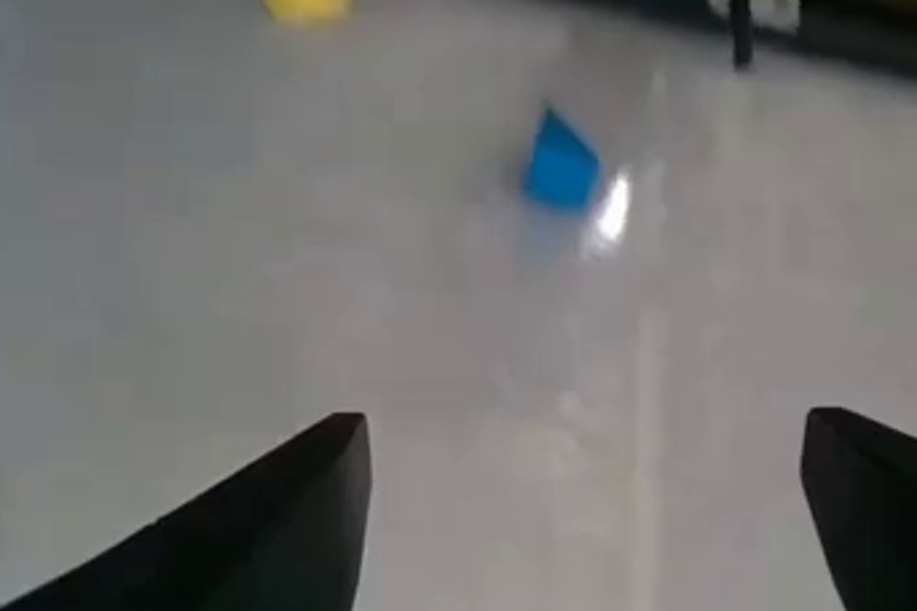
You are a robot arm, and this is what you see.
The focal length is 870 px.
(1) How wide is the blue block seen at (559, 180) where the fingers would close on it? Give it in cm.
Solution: 3.0
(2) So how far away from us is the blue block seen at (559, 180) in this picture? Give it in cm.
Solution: 36.4
